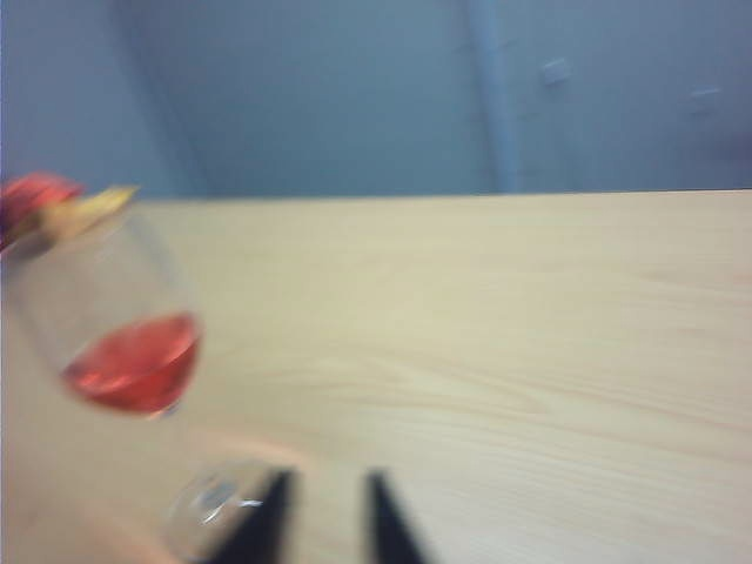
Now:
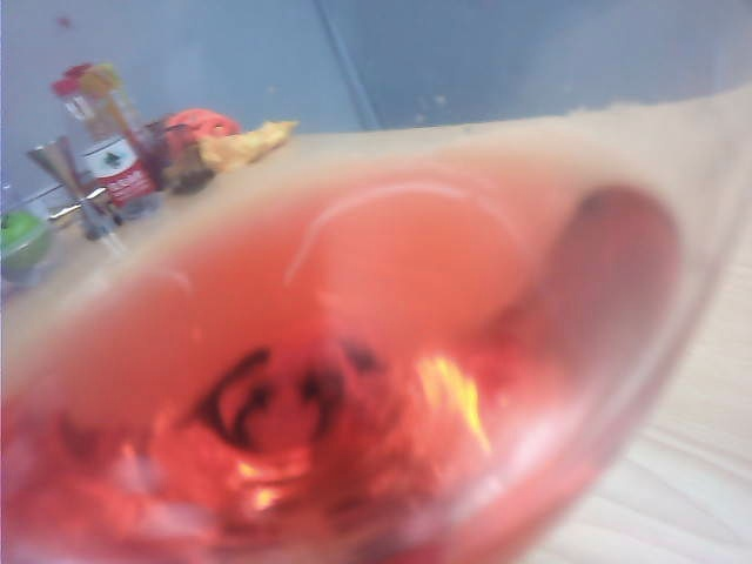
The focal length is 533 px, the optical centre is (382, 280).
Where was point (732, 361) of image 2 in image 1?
[416, 318]
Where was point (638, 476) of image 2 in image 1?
[368, 368]
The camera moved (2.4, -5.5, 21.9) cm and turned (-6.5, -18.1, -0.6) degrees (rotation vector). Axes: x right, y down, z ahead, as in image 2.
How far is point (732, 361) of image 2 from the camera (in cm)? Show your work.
In image 1: (416, 318)
Lens distortion: small
Without the rotation = (416, 318) rotated by (6.5, 18.1, 0.6) degrees = (594, 259)
Parallax in x = 594 - 732 = -138 px
Pixels from centre = 594 - 382 = 212 px
Depth = (focal length * move right - pixels from centre * move ahead) / parallax = (533 * 2.4 - 212 * 21.9) / (-138) = (1279.2 - 4642.8) / (-138) = -3363.6 / (-138) = 24.4 cm
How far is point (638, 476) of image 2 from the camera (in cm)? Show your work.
In image 1: (368, 368)
Lens distortion: small
Without the rotation = (368, 368) rotated by (6.5, 18.1, 0.6) degrees = (539, 309)
Parallax in y = 309 - 476 = -167 px
Pixels from centre = 309 - 280 = 29 px
Depth = (focal length * move down - pixels from centre * move ahead) / parallax = (533 * (-5.5) - 29 * 21.9) / (-167) = (-2931.5 - 635.1) / (-167) = -3566.6 / (-167) = 21.4 cm
